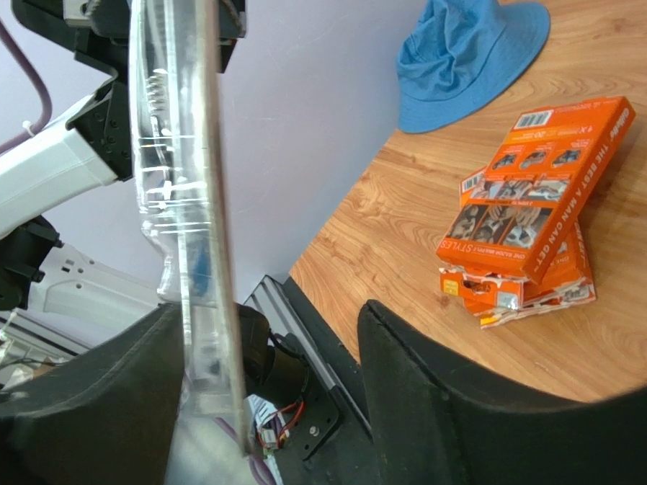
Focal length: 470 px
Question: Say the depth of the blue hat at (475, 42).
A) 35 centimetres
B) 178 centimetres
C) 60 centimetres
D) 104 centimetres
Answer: C

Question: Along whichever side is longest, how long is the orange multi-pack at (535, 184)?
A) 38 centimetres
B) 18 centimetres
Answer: B

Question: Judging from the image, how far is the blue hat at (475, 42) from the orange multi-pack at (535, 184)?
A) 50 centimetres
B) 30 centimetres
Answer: B

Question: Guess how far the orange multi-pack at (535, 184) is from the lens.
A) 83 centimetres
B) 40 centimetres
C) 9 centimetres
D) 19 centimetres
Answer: B

